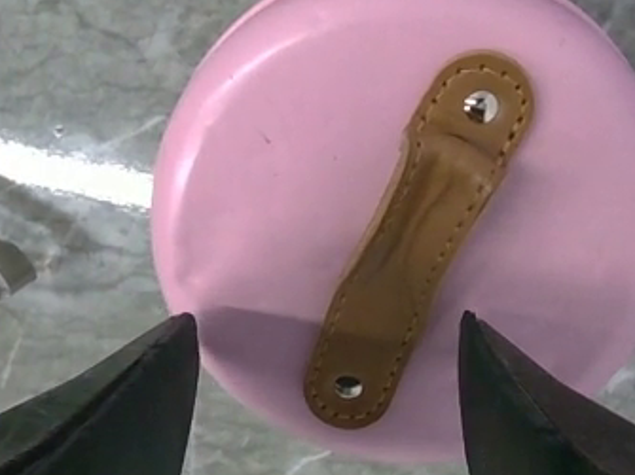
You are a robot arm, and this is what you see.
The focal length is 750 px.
* **longest extent of the brown strap near 421,237:** 3.2 inches
* **the brown strap near 421,237 aperture needed:** 0.6 inches
